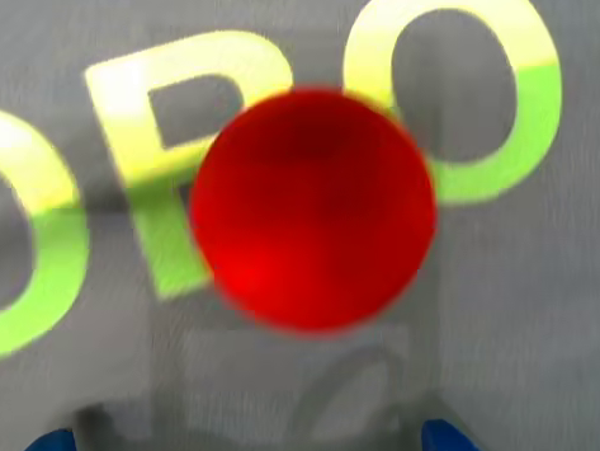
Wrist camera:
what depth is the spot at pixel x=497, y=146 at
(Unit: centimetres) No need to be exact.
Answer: 9cm, roughly.
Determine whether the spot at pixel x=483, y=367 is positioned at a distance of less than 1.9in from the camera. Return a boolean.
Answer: false
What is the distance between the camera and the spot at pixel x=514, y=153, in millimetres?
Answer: 88mm or so.
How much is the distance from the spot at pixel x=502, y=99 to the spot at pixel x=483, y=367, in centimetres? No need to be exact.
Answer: Best guess: 5cm.
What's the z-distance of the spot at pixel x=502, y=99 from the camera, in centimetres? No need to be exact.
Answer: 9cm.
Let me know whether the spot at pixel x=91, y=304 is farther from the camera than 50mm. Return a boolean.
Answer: true
